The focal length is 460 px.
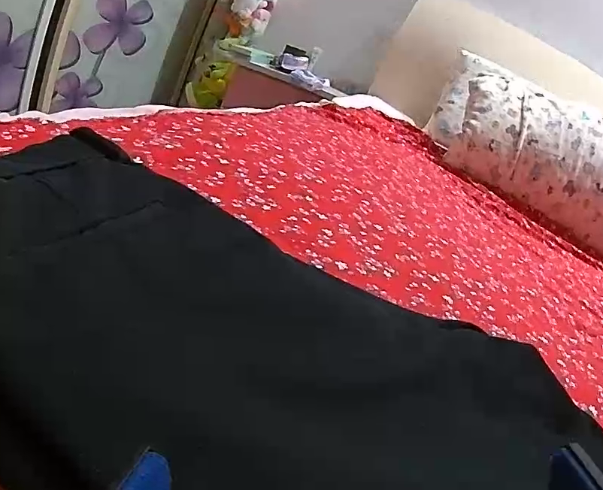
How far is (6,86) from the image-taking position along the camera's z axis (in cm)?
127.9

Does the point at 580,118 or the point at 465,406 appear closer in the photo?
the point at 465,406

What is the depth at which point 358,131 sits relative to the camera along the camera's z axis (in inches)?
41.79

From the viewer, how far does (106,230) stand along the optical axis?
0.226 metres

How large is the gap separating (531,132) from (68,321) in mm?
1155

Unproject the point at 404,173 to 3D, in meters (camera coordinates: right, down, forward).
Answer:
(0.189, -0.137, 0.850)

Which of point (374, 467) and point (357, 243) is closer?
point (374, 467)

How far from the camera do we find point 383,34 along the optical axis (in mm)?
1826

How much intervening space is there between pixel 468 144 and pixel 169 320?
1074 millimetres

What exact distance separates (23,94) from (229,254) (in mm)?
1585

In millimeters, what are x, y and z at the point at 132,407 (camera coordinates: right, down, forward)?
(-60, 54, 145)

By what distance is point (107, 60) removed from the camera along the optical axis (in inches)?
65.38

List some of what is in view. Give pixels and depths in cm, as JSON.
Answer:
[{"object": "black pants", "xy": [249, 358], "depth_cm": 19.1}, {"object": "patterned pillow", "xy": [565, 170], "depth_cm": 100.8}]

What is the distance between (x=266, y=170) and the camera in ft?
1.767

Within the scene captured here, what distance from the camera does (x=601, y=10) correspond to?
1454mm

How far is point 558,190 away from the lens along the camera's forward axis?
1020 mm

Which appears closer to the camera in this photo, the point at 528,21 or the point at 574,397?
the point at 574,397

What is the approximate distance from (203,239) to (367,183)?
0.457 meters
